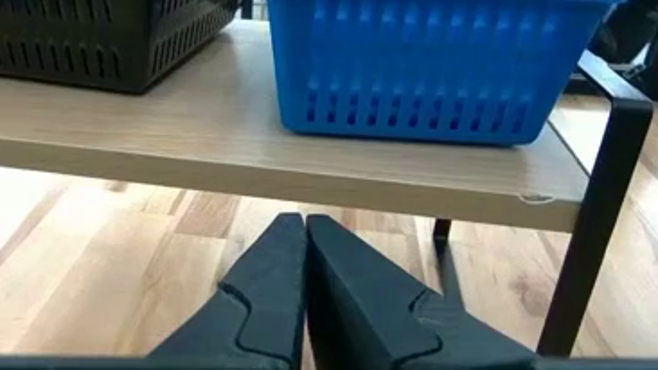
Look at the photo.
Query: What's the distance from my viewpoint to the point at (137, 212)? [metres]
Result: 0.431 m
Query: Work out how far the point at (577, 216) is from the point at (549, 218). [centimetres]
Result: 0.9 cm
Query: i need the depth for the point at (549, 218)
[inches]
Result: 7.5 in
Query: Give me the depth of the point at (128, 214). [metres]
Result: 0.430 m
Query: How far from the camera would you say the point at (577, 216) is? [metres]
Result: 0.190 m
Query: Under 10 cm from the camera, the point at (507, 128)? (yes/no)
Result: No
